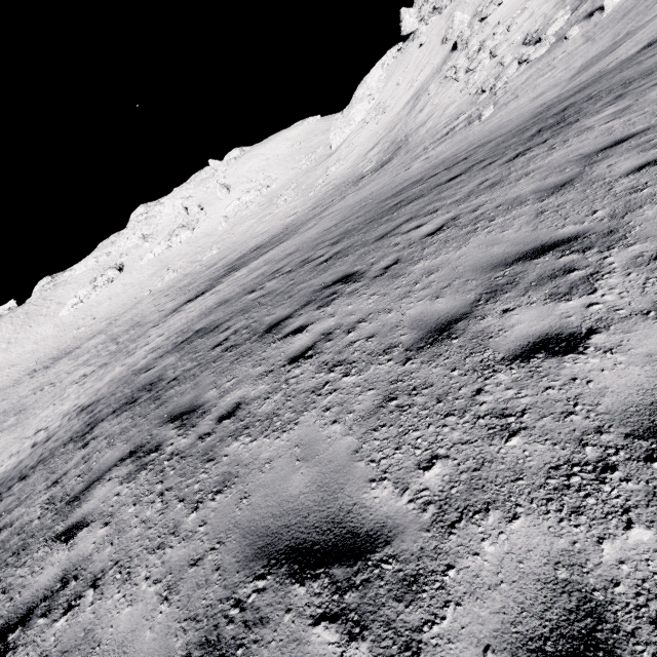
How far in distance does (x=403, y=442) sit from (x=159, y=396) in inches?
256

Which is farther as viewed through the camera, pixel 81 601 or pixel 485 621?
pixel 81 601

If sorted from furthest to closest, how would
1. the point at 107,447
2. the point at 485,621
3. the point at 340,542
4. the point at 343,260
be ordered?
1. the point at 343,260
2. the point at 107,447
3. the point at 340,542
4. the point at 485,621

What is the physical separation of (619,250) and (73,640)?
603 cm

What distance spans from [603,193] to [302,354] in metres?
4.85

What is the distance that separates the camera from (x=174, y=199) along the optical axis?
70.7 m

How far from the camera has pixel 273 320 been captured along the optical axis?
24.4ft

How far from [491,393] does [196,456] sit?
3.50 metres

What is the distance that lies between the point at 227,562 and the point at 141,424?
4.78 m

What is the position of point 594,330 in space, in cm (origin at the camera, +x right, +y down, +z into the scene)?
(215, 1, 265)

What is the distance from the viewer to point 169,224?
66062 mm

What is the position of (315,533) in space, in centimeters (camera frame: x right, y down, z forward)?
(-9, 145, 233)

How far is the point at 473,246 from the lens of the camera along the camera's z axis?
17.3 feet

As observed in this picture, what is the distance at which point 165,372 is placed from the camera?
9.22m

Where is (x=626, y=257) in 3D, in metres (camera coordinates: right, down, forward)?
(2.90, -0.69, 3.19)

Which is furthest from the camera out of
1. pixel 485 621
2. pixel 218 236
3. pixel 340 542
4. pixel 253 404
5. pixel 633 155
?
pixel 218 236

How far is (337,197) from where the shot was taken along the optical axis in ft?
103

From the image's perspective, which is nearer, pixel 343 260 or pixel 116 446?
pixel 116 446

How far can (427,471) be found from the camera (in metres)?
2.31

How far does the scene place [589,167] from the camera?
223 inches

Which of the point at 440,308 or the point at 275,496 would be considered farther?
the point at 440,308

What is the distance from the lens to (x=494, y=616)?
5.01 feet

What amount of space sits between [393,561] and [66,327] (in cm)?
6734
